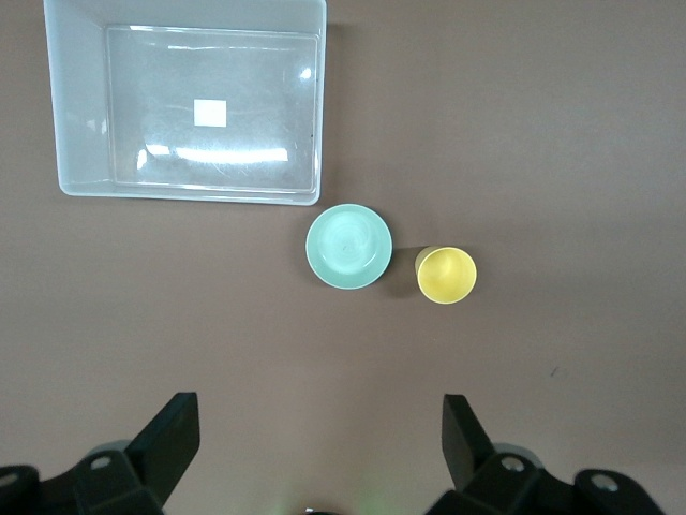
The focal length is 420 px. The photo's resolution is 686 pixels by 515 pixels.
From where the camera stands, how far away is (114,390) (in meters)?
0.66

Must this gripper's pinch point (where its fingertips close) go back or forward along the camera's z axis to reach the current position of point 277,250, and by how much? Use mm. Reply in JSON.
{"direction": "forward", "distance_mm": 456}

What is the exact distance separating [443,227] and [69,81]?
1.726ft

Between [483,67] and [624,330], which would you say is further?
[624,330]

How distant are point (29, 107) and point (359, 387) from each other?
2.070ft

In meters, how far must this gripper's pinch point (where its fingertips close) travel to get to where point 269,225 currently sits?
0.47

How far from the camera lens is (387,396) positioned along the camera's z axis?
0.67m

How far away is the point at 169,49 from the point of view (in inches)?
22.29

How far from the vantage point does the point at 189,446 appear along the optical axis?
14.3 cm

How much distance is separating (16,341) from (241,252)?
38.3 centimetres

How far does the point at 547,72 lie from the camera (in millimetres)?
579

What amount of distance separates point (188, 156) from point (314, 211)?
7.77 inches

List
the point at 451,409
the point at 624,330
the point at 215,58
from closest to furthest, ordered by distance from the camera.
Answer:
1. the point at 451,409
2. the point at 215,58
3. the point at 624,330

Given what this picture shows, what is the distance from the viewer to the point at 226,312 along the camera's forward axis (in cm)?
63.6

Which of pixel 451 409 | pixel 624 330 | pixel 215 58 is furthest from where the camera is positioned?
pixel 624 330

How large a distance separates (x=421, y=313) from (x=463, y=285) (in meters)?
0.10

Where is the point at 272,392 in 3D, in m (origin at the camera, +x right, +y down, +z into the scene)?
(-0.117, 0.207, 0.661)

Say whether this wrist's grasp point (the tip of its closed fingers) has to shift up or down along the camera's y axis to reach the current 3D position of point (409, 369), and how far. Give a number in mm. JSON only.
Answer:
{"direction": "down", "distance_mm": 108}

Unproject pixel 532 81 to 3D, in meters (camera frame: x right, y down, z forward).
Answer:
(0.262, -0.255, 0.581)

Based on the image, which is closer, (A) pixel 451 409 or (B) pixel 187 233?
(A) pixel 451 409

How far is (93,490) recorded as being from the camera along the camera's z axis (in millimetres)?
93

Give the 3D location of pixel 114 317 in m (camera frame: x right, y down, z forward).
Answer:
(-0.357, 0.084, 0.635)

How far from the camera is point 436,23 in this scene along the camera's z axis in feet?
1.85

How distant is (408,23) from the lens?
1.853 feet

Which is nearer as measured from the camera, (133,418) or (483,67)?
(483,67)

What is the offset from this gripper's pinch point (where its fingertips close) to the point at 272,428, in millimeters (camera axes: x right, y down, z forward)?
(-109, 208, 509)

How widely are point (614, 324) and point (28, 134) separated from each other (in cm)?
92.0
